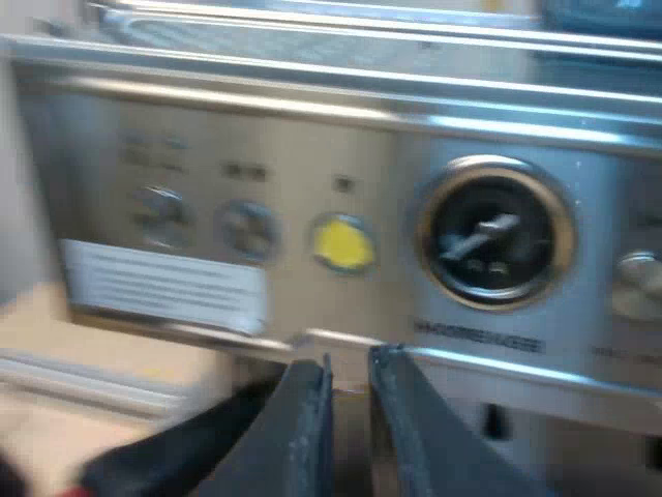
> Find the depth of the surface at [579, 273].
18.2 centimeters
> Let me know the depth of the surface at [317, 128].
18.3 centimeters
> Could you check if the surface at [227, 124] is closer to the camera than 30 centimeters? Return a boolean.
True
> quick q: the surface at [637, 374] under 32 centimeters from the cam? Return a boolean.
True
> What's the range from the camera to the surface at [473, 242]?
18.5 centimeters
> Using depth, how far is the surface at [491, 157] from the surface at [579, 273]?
4.3 centimeters
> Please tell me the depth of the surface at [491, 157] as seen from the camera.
17.4 centimeters
